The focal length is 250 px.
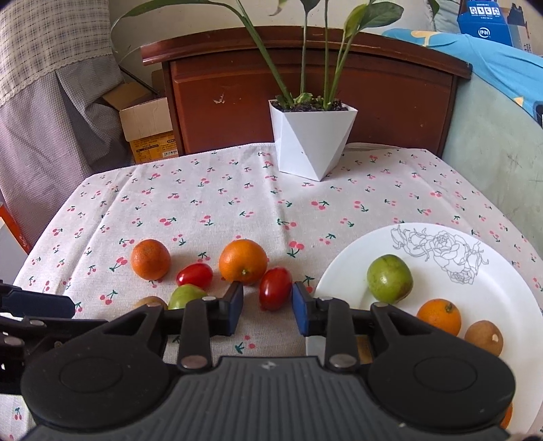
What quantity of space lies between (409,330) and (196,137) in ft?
1.149

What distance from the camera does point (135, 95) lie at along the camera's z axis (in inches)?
20.17

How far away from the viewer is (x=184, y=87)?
28.8 centimetres

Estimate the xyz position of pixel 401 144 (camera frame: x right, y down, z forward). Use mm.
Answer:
(223, -140, 365)

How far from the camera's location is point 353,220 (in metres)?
0.231

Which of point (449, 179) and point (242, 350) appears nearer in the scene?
point (242, 350)

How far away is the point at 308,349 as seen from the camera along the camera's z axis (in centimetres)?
11.5

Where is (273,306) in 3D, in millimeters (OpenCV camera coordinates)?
(4, 50, 155)

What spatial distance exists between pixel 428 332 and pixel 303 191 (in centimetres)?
22.2

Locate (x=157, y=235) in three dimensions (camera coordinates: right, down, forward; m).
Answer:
(-0.104, 0.007, 0.224)

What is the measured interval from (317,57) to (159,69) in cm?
55.4

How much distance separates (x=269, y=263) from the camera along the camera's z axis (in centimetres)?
19.4

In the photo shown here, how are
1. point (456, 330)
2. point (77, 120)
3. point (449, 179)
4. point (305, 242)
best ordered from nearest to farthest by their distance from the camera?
point (456, 330), point (305, 242), point (449, 179), point (77, 120)

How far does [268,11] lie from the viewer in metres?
0.502

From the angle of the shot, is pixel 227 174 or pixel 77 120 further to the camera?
pixel 77 120

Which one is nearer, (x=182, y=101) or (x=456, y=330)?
(x=456, y=330)

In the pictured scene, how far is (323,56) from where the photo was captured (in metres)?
0.268

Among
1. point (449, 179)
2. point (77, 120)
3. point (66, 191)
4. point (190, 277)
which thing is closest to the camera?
point (190, 277)

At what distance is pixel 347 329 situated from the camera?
7.3 centimetres

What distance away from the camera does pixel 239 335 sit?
0.149m

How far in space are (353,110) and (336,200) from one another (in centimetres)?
10.2

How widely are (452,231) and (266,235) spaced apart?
171 mm

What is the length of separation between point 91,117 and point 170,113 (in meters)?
0.201
